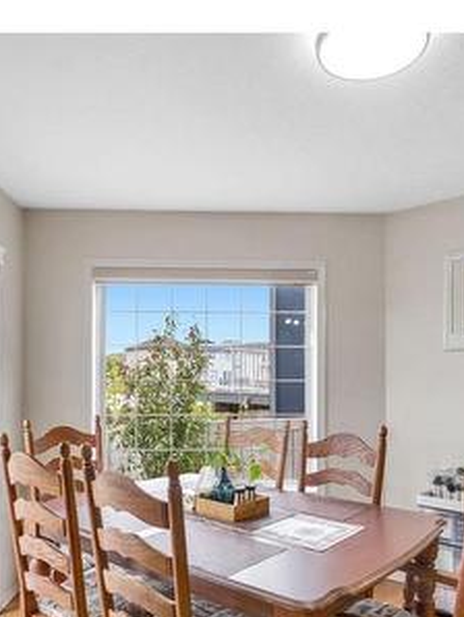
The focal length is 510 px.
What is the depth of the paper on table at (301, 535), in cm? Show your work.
Edges: (253, 537), (363, 527)
Real size ≈ 38.9 cm
Size in pixels = √((363 - 253)² + (537 - 527)²) = 110 px
Distance = focal length × real size / size in pixels = 510 × 38.9 / 110 = 180.4 cm
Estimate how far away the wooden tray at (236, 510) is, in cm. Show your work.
Edges: (194, 510), (269, 508)
Real size ≈ 28.8 cm
Size in pixels = √((269 - 194)² + (510 - 508)²) = 75 px
Distance = focal length × real size / size in pixels = 510 × 28.8 / 75 = 195.8 cm
